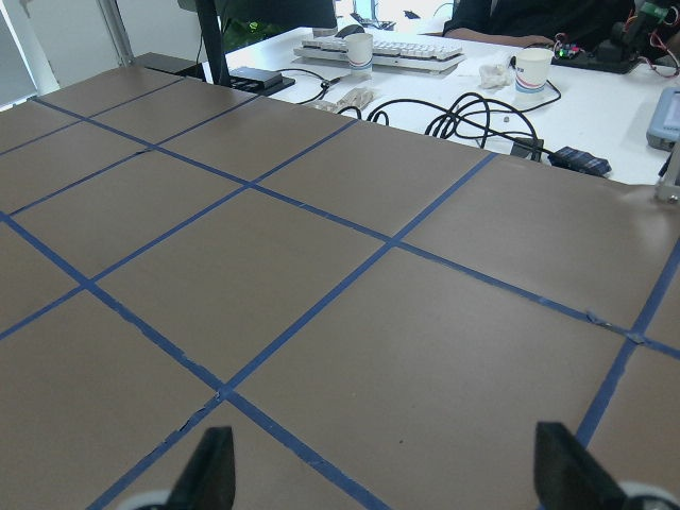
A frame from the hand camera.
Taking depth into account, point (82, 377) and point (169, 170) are 15.1 in apart.
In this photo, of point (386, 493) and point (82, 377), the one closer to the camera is point (386, 493).
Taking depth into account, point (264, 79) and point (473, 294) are 34.2 in apart.
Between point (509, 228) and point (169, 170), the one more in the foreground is point (509, 228).
